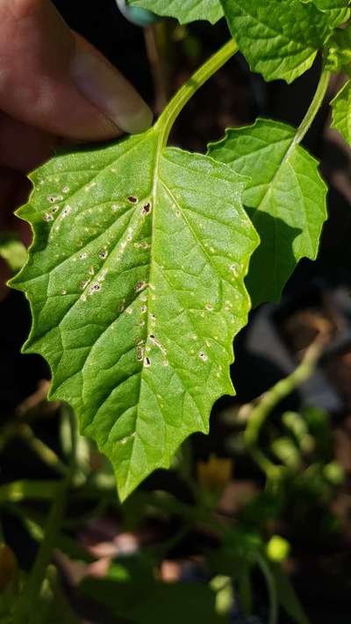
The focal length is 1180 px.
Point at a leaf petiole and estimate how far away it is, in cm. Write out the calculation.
Pixel: (193, 88)
Edge pixels: (160, 145), (232, 39)
Span in the image = sqrt((232 - 160)^2 + (145 - 39)^2) = 128 px
Physical span: about 2.1 cm
Distance = focal length * physical span / span in the image = 1180 * 2.1 / 128 = 19.4 cm
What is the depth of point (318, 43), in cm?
18.8
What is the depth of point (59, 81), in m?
0.22
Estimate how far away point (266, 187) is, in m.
0.20
